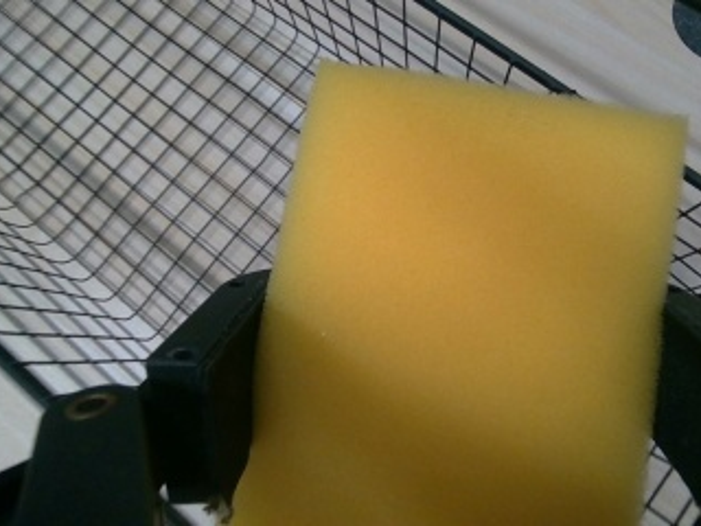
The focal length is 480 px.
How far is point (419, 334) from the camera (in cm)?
7.8
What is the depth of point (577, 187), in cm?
8.0
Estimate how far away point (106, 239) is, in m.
0.21
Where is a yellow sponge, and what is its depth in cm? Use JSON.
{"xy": [472, 305], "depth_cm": 7.8}
